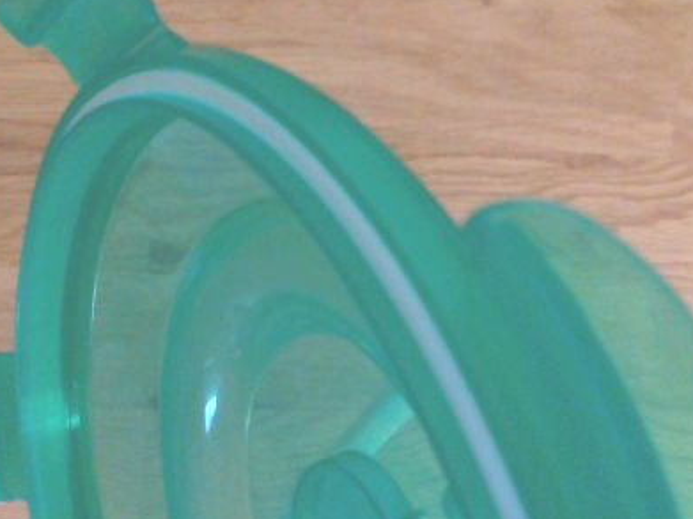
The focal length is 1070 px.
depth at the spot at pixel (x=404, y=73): 15.5 in.
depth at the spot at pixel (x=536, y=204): 16.1 in.
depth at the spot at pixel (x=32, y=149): 14.6 in.
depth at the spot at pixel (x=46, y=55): 14.5 in.
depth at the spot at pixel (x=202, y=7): 14.8 in.
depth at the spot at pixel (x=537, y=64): 15.9 in.
